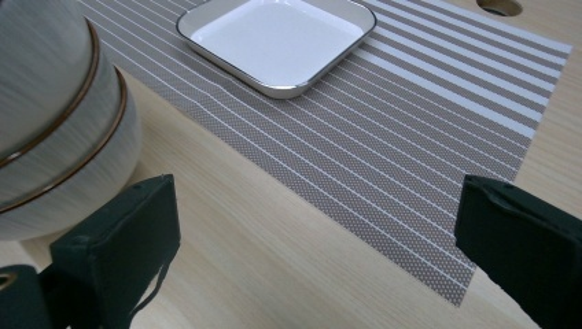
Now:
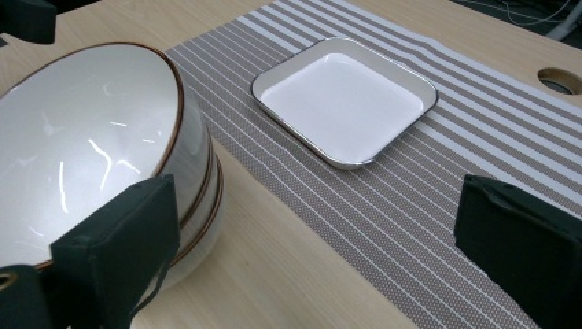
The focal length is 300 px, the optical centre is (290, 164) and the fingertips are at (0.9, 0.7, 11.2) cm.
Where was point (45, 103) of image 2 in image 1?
out of view
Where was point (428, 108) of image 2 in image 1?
[366, 33]
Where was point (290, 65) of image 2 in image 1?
[222, 3]
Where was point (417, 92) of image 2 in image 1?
[356, 21]
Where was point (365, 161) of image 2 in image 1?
[300, 84]
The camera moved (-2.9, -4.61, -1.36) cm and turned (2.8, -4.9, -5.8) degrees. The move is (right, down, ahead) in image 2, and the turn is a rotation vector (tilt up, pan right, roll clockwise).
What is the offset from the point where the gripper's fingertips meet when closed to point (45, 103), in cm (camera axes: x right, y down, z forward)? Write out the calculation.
In image 1: out of view, so can't triangulate
Depth ≈ 16.9 cm
Right of the camera ≈ -14.0 cm
Down from the camera ≈ -3.5 cm
Offset = (right, down, depth) − fingertips = (-14.0, -3.5, 16.9) − (0.9, 0.7, 11.2) = (-14.9, -4.2, 5.7) cm
Would closing now pinch that exact spot? no
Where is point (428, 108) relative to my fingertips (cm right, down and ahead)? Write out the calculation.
In image 1: (366, 33)
Lens distortion: small
Corrected for the turn = (366, 33) rotated by (-2.8, 4.9, 5.8) degrees = (405, 56)
Disparity in y = 56 − 108 = -52 px
Pixels from centre = 56 − 164 = -108 px
Depth = (focal length × move down − pixels from centre × move ahead) / disparity = (300 × (-4.61) − (-108) × (-1.36)) / (-52) = (-1383 − 146.88) / (-52) = -1529.88 / (-52) = 29.4 cm
Right of the camera ≈ 13.7 cm
Down from the camera ≈ -5.5 cm
Offset = (right, down, depth) − fingertips = (13.7, -5.5, 29.4) − (0.9, 0.7, 11.2) = (12.8, -6.2, 18.2) cm
Would closing now pinch that exact spot? no
